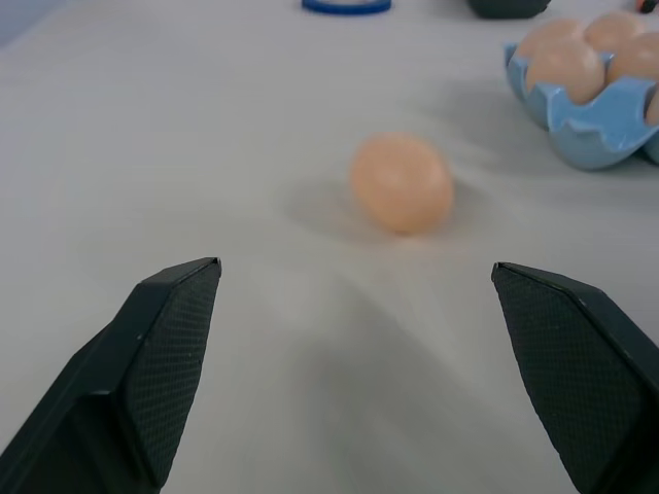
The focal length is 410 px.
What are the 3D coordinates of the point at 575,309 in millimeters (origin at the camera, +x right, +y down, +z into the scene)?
(43, 11, 71)

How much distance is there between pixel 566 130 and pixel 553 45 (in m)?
0.062

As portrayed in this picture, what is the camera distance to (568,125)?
0.691 ft

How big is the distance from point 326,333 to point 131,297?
86 mm

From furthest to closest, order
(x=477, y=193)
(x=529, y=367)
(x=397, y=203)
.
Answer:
1. (x=477, y=193)
2. (x=397, y=203)
3. (x=529, y=367)

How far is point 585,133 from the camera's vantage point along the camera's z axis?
0.679 feet

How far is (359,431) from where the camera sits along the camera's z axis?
0.390 feet

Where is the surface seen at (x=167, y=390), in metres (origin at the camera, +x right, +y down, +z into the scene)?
(-0.028, 0.025, 0.070)

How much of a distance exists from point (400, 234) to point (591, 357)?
127 mm

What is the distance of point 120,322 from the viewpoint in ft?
0.217

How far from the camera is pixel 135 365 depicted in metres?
0.060

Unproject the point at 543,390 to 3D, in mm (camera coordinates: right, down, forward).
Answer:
(43, 28, 80)

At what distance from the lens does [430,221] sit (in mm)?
180

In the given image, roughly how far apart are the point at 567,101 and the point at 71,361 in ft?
0.844

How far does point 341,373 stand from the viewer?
5.32 inches

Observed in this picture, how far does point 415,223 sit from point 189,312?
120 mm

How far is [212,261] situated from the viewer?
0.327ft

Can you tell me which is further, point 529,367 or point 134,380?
point 529,367

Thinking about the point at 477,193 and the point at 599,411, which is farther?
the point at 477,193

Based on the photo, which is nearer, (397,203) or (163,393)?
(163,393)

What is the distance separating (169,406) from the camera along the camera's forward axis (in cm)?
7.1

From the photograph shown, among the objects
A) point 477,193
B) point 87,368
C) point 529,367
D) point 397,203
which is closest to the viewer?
point 87,368

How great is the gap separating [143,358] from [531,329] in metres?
0.075
